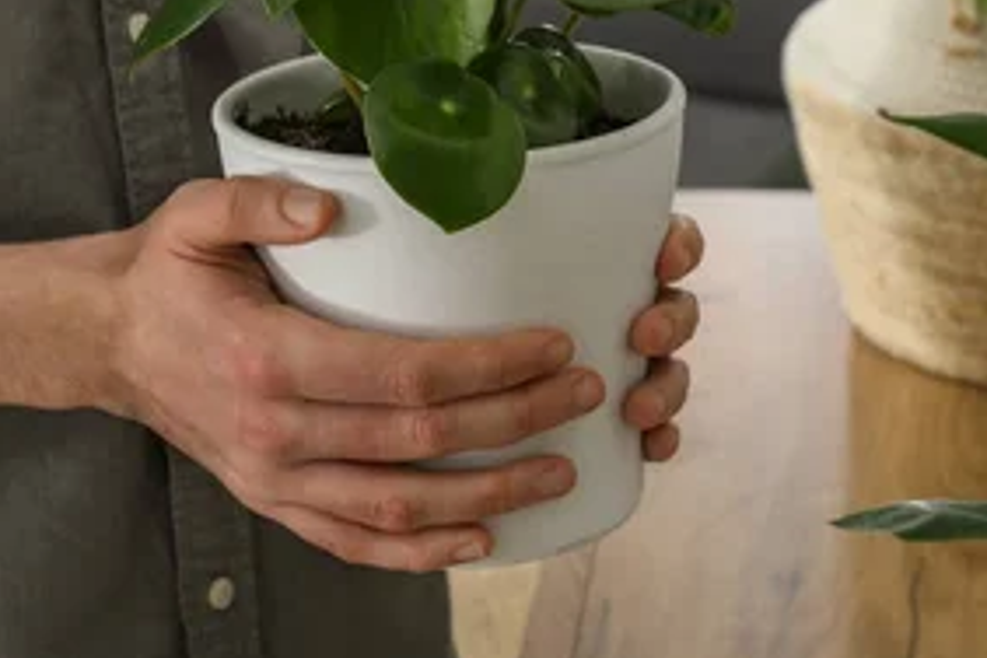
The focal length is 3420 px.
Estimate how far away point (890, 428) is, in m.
1.46
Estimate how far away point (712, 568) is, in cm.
134.8
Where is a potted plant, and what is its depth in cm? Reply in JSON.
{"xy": [449, 40], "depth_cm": 97.4}
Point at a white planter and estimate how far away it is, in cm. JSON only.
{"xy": [498, 267], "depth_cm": 102.2}
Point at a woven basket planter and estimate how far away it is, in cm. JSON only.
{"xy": [908, 180], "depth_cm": 144.6}
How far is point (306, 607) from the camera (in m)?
1.32
